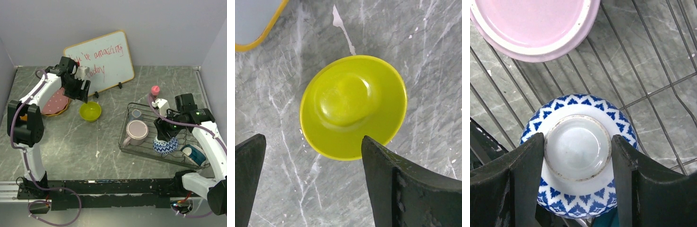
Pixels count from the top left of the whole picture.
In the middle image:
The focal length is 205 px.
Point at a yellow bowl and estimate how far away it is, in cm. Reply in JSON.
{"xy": [352, 106], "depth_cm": 25.0}
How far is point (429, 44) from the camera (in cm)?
24.8
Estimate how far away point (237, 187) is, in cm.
9.9
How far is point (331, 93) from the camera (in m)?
0.239
